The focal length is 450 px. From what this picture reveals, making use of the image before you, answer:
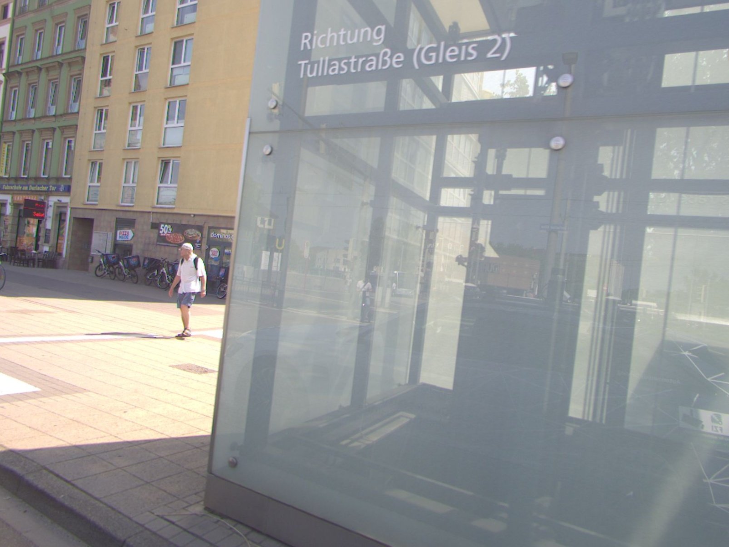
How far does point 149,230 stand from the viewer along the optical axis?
2182cm

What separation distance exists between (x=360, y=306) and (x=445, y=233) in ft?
1.77

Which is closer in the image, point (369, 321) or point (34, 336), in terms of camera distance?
point (369, 321)

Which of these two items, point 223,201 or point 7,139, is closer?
point 223,201

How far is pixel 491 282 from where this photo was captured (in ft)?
6.31

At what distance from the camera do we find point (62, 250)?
25.8 meters

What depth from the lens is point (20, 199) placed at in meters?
27.9

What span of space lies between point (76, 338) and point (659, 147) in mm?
8545

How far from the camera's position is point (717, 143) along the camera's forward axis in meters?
1.55

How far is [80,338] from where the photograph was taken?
7688 millimetres

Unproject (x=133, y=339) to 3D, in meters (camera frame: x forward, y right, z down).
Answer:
(8.19, -4.10, 1.13)

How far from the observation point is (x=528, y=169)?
6.16 feet

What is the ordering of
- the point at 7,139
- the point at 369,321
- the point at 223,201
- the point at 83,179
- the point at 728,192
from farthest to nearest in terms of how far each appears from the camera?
the point at 7,139, the point at 83,179, the point at 223,201, the point at 369,321, the point at 728,192

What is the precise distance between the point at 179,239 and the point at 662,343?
21234 mm

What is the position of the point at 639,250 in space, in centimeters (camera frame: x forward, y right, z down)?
(167, 105, -8)

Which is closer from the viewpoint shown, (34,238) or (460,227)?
(460,227)

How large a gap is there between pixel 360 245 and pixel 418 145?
0.53 meters

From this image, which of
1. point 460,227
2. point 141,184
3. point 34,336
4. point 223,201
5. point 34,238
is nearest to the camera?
point 460,227

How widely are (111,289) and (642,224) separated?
1879cm

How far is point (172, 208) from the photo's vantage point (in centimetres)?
2086

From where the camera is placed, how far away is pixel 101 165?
78.2 ft

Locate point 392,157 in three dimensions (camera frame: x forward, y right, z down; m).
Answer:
(2.15, 0.14, -0.53)

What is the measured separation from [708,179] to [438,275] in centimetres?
107
